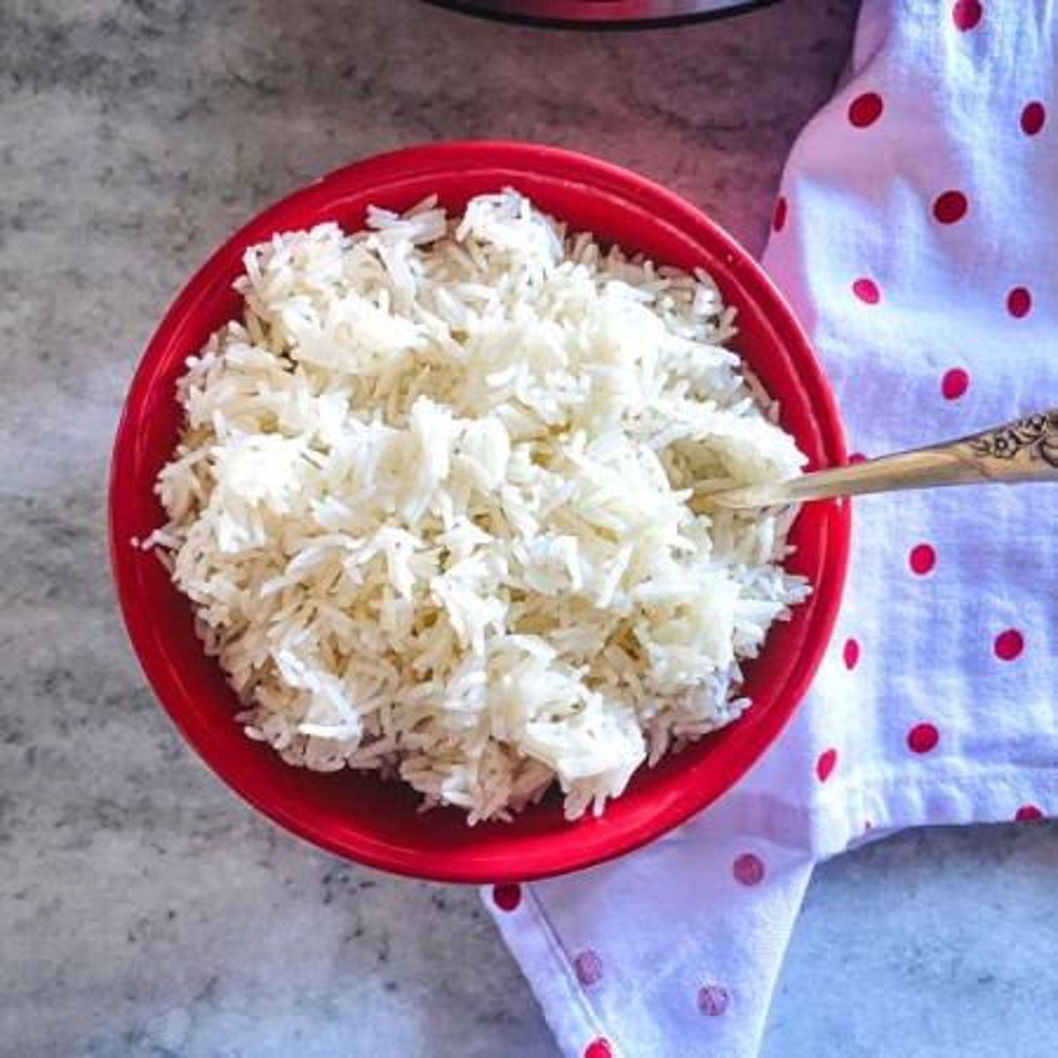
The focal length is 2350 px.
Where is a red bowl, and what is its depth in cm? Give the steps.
Position in the image: (393, 807)
Edge pixels: (337, 849), (626, 172)
Size in the image = sqrt((626 - 337)^2 + (849 - 172)^2) = 736 px
Actual size: about 15.1 cm
Depth = focal length * actual size / size in the image = 2350 * 15.1 / 736 = 48.2 cm
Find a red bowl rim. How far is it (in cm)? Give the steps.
Position in the image: (440, 163)
Edge pixels: (384, 868), (567, 156)
Size in the image = sqrt((567 - 384)^2 + (868 - 156)^2) = 735 px
Actual size: about 15.1 cm
Depth = focal length * actual size / size in the image = 2350 * 15.1 / 735 = 48.3 cm
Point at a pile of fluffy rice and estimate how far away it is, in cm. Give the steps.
Position in the image: (473, 506)
Edge pixels: (215, 337), (746, 704)
Size in the image = sqrt((746 - 215)^2 + (704 - 337)^2) = 645 px
Actual size: about 12.7 cm
Depth = focal length * actual size / size in the image = 2350 * 12.7 / 645 = 46.3 cm
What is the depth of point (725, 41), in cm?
53.7
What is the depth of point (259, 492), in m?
0.451
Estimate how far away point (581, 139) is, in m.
0.536
